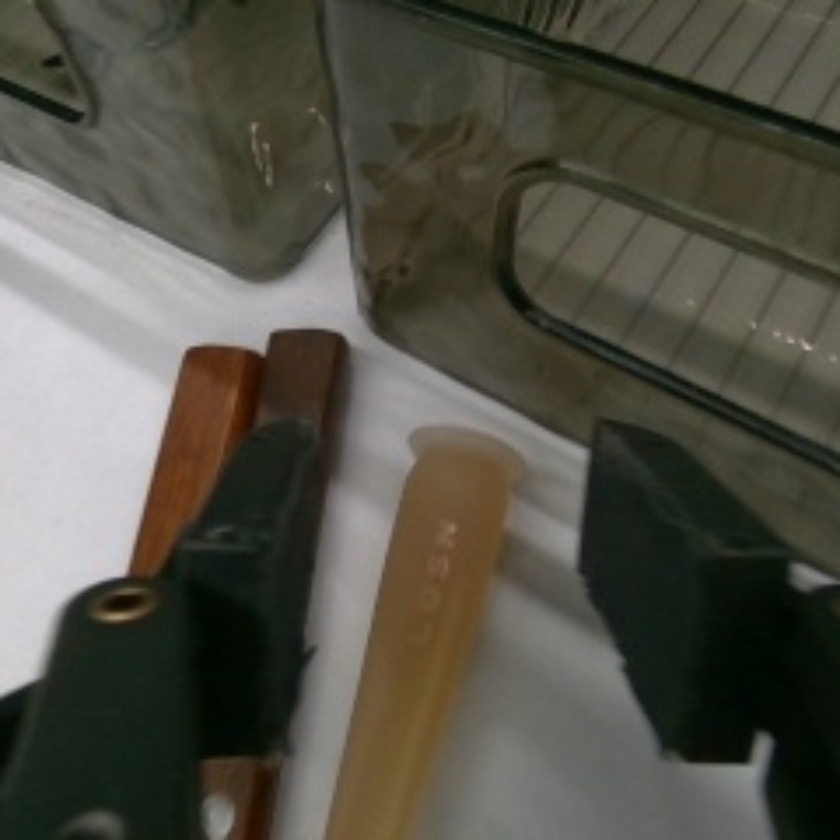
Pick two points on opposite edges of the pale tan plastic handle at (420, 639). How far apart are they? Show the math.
Real size ≈ 1.4 cm
Endpoints: (373, 629), (466, 649)
Apparent size = √((466 − 373)² + (649 − 629)²) = 95 px
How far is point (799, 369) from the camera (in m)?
0.145
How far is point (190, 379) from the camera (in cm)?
14.5
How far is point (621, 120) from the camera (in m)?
0.083
